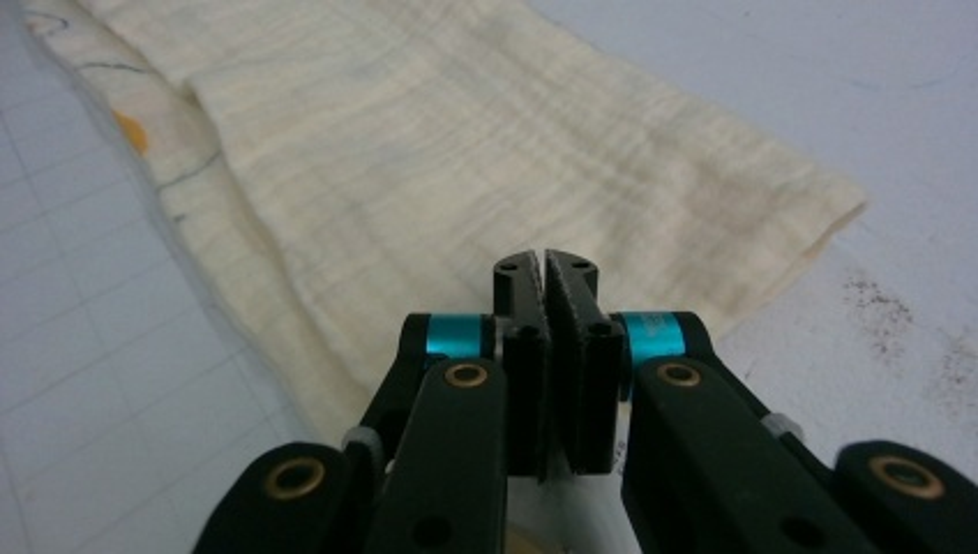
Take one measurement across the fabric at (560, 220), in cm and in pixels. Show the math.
True size ~ 20.3 cm
Opposite edges: (174, 220), (847, 220)
Size in the image = 847 - 174 = 673 px
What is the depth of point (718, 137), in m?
0.17
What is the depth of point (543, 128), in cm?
17.5
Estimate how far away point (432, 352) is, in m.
0.08
